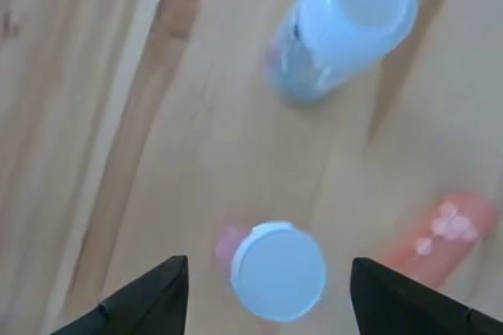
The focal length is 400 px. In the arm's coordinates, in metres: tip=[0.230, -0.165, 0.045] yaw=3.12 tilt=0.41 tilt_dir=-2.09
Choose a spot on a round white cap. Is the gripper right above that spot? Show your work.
Round white cap: pixel (278, 265)
Where the gripper would land: (278, 277)
Gap right in the picture ≈ -0.001 m
Gap up in the picture ≈ 0.004 m
Picture right, in the arm's axes = (cos(yaw), sin(yaw)) = (cos(3.12), sin(3.12)) = (-1.000, 0.022)
Picture up, in the arm's axes = (-sin(yaw), cos(yaw)) = (-0.022, -1.000)
Move = gap right · picture right + gap up · picture up = -0.001 · (-1.000, 0.022) + 0.004 · (-0.022, -1.000) = (0.001, -0.004) m
Goal = tip + move = (0.230, -0.165) + (0.001, -0.004) = (0.231, -0.169) m
Length of the move = √(0.001² + (-0.004)²) = 0.004 m
Lined up (within 0.02 m)? 0.004 < 0.02, so yes
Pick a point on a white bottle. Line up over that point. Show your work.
White bottle: pixel (350, 20)
Where the gripper would land: (278, 277)
Gap right in the picture ≈ 0.021 m
Gap up in the picture ≈ 0.071 m
Picture right, in the arm's axes = (cos(yaw), sin(yaw)) = (cos(3.12), sin(3.12)) = (-1.000, 0.022)
Picture up, in the arm's axes = (-sin(yaw), cos(yaw)) = (-0.022, -1.000)
Move = gap right · picture right + gap up · picture up = 0.021 · (-1.000, 0.022) + 0.071 · (-0.022, -1.000) = (-0.023, -0.071) m
Goal = tip + move = (0.230, -0.165) + (-0.023, -0.071) = (0.207, -0.236) m
Length of the move = √((-0.023)² + (-0.071)²) = 0.075 m
Already lined up (within 0.02 m)? 0.075 ≥ 0.02, so no
